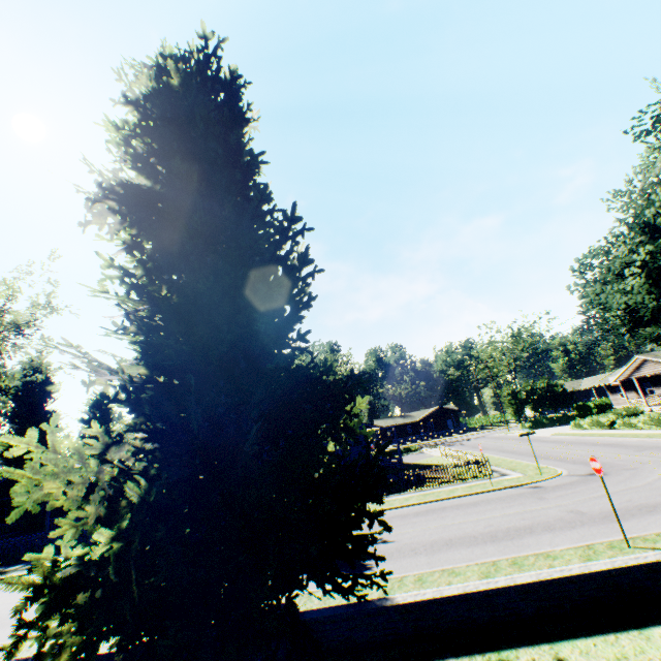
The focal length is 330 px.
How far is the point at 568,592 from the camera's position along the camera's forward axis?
265 inches

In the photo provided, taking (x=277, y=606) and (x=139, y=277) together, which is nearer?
(x=277, y=606)

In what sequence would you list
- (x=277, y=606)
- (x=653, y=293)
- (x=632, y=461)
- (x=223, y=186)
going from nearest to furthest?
(x=277, y=606) → (x=223, y=186) → (x=632, y=461) → (x=653, y=293)

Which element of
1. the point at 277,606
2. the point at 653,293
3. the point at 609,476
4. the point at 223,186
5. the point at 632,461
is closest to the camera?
the point at 277,606

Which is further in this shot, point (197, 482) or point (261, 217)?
point (261, 217)

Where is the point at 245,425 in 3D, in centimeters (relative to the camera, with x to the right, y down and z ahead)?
(-162, 180, 629)

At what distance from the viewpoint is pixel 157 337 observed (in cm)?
592

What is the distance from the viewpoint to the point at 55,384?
140 feet

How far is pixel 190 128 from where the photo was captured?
7547 millimetres

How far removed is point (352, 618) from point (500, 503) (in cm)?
1138

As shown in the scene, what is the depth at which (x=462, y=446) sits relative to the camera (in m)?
43.9

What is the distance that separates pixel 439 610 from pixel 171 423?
6.68m

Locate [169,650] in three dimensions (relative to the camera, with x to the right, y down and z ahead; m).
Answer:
(-1.93, 3.84, 3.97)

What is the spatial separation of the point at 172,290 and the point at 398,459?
33197mm

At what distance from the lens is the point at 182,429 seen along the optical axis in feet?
21.0

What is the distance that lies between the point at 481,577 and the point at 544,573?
2.38 metres

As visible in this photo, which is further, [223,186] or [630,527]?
[630,527]

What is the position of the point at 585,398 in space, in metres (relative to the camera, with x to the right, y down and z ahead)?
(59.75, 15.88, 77.56)

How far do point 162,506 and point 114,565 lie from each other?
0.76m

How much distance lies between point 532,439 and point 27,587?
43.3 metres

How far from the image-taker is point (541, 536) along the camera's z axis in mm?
10891

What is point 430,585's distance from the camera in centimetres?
888

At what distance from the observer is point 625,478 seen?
50.6 feet
